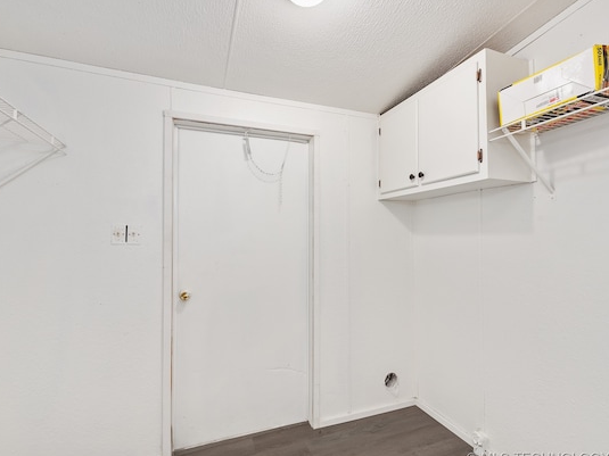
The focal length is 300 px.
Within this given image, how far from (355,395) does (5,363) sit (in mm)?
2071

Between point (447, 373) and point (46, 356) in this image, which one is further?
point (447, 373)

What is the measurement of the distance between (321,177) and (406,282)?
3.54 ft

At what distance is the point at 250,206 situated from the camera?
2074 mm

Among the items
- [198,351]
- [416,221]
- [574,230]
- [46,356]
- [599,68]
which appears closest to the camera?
[599,68]

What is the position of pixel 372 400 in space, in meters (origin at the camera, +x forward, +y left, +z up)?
(2.23, -0.52, -1.30)

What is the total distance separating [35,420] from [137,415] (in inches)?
18.3

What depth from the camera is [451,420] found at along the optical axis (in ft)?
6.61

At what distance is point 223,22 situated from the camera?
1.42m

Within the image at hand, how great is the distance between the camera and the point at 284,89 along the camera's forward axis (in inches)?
77.6

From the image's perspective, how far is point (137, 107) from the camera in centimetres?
179

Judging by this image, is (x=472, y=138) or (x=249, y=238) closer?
(x=472, y=138)

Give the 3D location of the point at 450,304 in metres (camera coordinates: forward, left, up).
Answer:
(2.03, -1.00, -0.52)

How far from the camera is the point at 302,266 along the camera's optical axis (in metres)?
2.18

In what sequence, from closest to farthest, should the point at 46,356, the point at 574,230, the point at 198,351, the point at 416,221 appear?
the point at 574,230 < the point at 46,356 < the point at 198,351 < the point at 416,221

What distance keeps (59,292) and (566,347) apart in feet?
8.35

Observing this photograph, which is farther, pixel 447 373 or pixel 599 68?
pixel 447 373

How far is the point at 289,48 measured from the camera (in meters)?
1.58

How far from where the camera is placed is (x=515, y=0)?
1305mm

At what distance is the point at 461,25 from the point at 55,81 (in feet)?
6.99

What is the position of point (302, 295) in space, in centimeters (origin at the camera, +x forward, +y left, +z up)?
(217, 1, -49)

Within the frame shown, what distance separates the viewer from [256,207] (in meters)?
2.09

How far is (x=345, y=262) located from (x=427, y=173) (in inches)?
32.9
